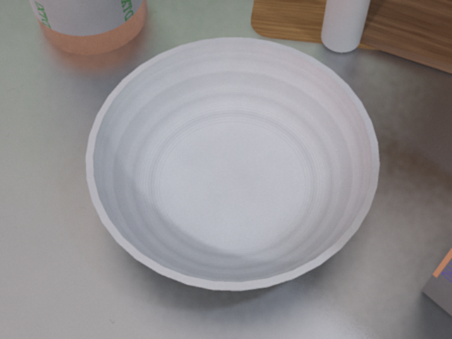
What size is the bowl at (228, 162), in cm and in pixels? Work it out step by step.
Actual size ≈ 12.2 cm
Opposite edges: (88, 141), (377, 186)
Size in the image = √((377 − 88)² + (186 − 141)²) = 292 px
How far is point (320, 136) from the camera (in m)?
0.31
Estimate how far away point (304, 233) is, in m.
0.29
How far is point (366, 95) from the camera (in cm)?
33.2
